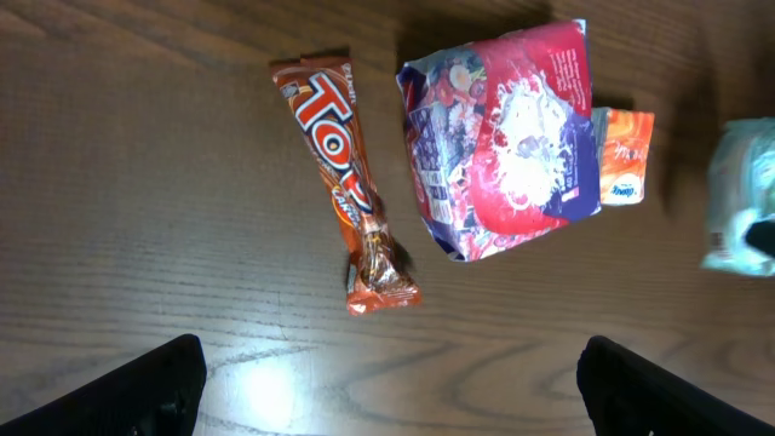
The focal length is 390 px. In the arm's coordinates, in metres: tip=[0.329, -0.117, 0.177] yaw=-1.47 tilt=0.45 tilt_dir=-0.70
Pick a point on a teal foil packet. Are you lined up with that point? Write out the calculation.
Teal foil packet: at (741, 173)
Where the gripper would land: (301, 228)
Offset right in the picture: about 0.305 m
Offset up in the picture: about 0.042 m
Picture right, in the arm's axes = (cos(yaw), sin(yaw)) = (cos(-1.47), sin(-1.47)) = (0.101, -0.995)
Picture up, in the arm's axes = (-sin(yaw), cos(yaw)) = (0.995, 0.101)
Move = offset right * picture right + offset up * picture up = 0.305 * (0.101, -0.995) + 0.042 * (0.995, 0.101) = (0.073, -0.299) m
Target = tip + move = (0.329, -0.117) + (0.073, -0.299) = (0.402, -0.416) m
Length of the move = sqrt(0.073^2 + (-0.299)^2) = 0.308 m
Lined up (within 0.02 m)? 0.308 >= 0.02, so no
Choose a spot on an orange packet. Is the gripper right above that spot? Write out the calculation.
Orange packet: at (313, 80)
Where the gripper would land: (301, 228)
Offset right in the picture: about 0.005 m
Offset up in the picture: about 0.094 m
Picture right, in the arm's axes = (cos(yaw), sin(yaw)) = (cos(-1.47), sin(-1.47)) = (0.101, -0.995)
Picture up, in the arm's axes = (-sin(yaw), cos(yaw)) = (0.995, 0.101)
Move = offset right * picture right + offset up * picture up = 0.005 * (0.101, -0.995) + 0.094 * (0.995, 0.101) = (0.094, 0.005) m
Target = tip + move = (0.329, -0.117) + (0.094, 0.005) = (0.423, -0.112) m
Length of the move = sqrt(0.094^2 + 0.005^2) = 0.094 m
Lined up (within 0.02 m)? 0.094 >= 0.02, so no
